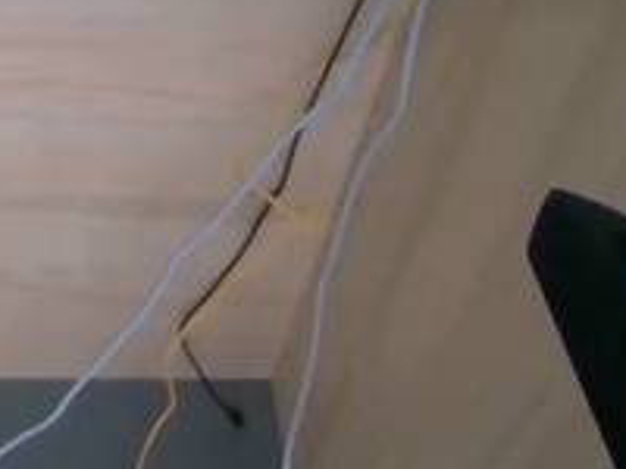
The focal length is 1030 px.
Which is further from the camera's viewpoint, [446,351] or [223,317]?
[223,317]

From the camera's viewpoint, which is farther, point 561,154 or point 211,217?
point 211,217

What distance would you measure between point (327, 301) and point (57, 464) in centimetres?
37.1

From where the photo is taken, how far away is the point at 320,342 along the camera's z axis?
1175 millimetres

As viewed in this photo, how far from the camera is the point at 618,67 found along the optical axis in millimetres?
695

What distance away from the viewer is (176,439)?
1269 millimetres

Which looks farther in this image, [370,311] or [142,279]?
[142,279]

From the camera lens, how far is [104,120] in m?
1.003

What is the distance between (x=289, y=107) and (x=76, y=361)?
44.5cm

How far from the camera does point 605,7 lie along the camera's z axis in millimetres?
708

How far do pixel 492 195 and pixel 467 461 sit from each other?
0.677 feet

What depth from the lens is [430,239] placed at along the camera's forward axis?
92.8 cm

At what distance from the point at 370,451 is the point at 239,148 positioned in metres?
0.318

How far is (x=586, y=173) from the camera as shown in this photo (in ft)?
2.365

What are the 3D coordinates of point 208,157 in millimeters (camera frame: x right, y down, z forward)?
(-104, -76, 1063)

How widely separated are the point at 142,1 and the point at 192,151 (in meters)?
0.184

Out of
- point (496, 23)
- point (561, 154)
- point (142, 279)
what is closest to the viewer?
point (561, 154)

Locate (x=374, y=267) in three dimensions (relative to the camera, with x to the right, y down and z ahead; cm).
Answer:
(5.4, 3.2, 103.9)

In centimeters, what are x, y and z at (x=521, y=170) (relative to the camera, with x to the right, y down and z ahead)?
(14.0, -4.4, 79.5)

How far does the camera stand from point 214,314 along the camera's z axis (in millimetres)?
1238

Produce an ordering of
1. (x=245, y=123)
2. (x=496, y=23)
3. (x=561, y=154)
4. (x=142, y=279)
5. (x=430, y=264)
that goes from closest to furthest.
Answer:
(x=561, y=154) < (x=496, y=23) < (x=430, y=264) < (x=245, y=123) < (x=142, y=279)

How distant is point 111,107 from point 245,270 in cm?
28.2

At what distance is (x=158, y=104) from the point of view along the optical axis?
1003 mm
